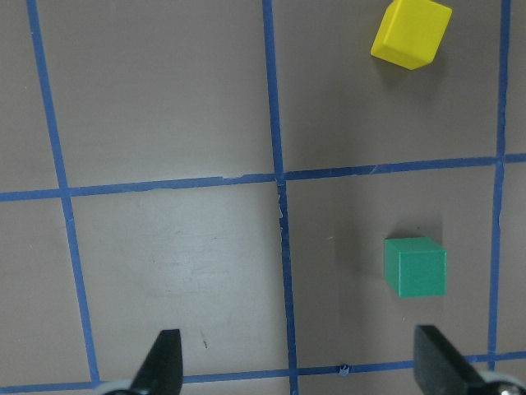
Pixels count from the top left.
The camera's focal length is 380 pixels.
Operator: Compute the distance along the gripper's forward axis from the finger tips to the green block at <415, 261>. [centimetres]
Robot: 22.3 cm from the fingertips.
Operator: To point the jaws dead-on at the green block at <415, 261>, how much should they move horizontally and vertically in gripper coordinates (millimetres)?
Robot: You'd move 137 mm right and 30 mm down.
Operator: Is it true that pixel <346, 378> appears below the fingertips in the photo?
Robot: Yes.
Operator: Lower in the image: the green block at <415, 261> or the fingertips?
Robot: In the image, the fingertips appear lower than the green block at <415, 261>.
